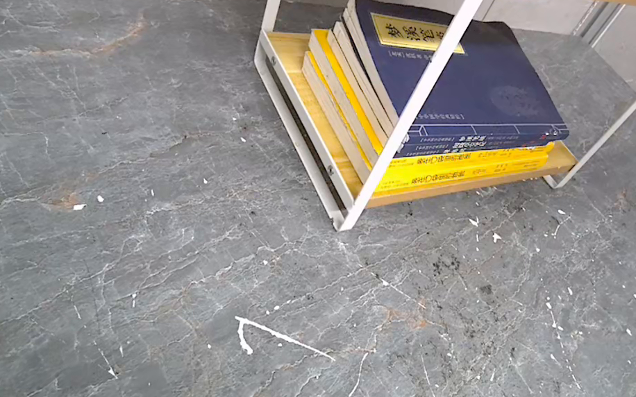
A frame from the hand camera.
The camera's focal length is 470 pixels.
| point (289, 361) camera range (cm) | 29.5 |
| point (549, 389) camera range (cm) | 33.5 |
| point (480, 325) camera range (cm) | 35.7 |
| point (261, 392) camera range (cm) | 27.8 |
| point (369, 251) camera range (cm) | 37.1 |
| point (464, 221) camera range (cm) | 42.8 |
